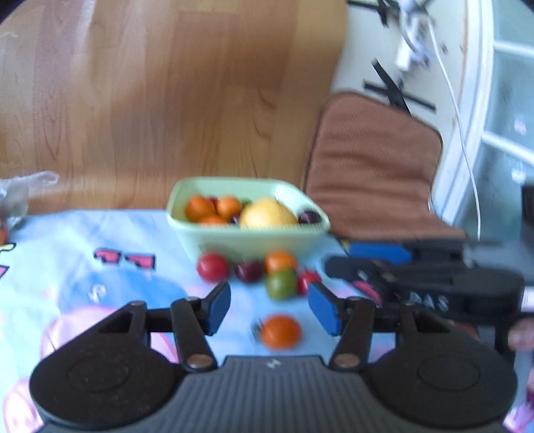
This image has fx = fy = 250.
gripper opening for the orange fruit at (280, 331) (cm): 3.0
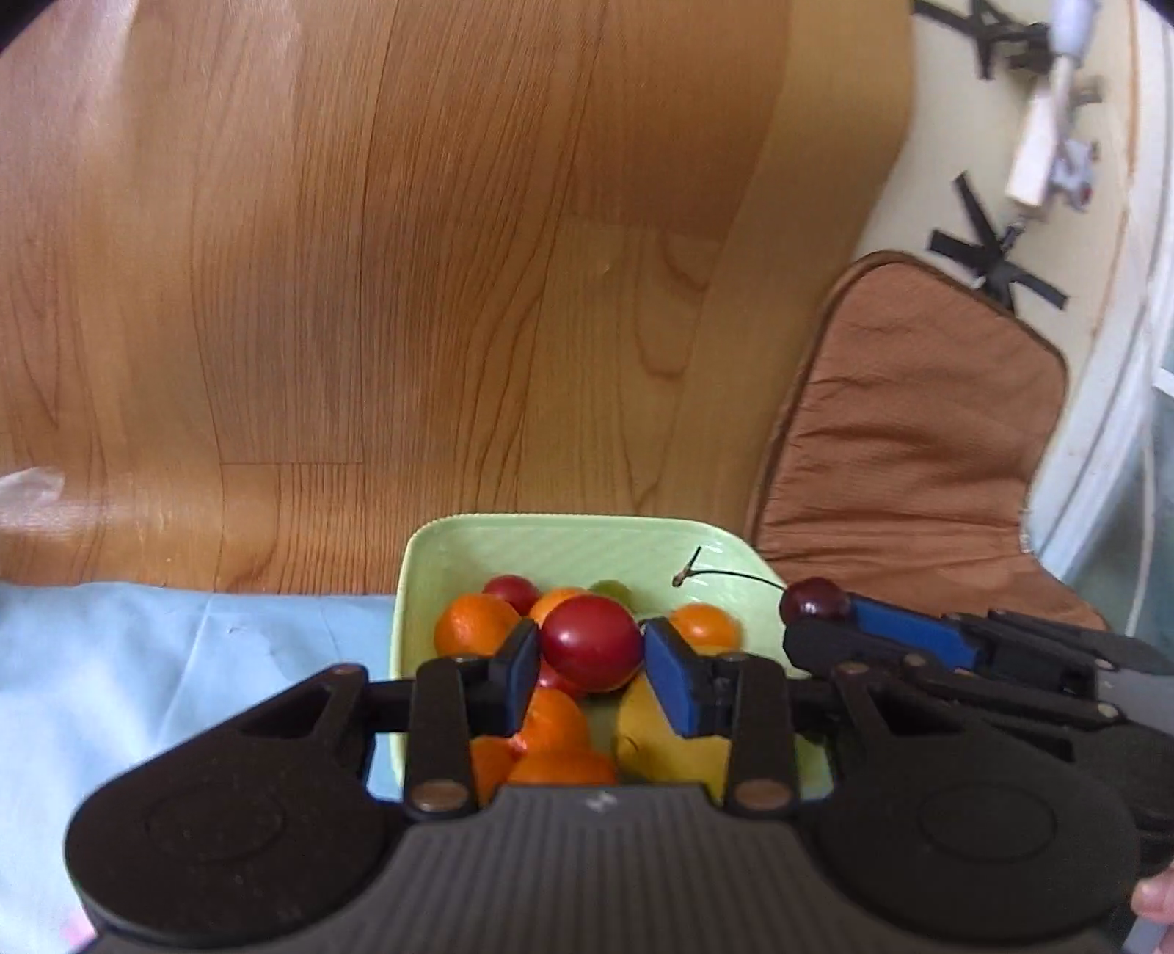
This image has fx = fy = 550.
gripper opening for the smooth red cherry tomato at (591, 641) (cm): 2.9
